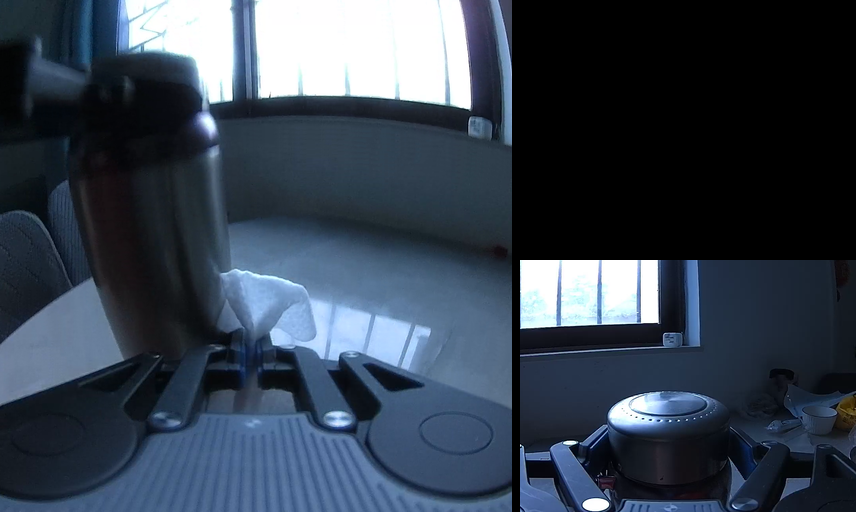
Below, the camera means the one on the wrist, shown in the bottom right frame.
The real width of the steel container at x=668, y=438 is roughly 5.3 centimetres.
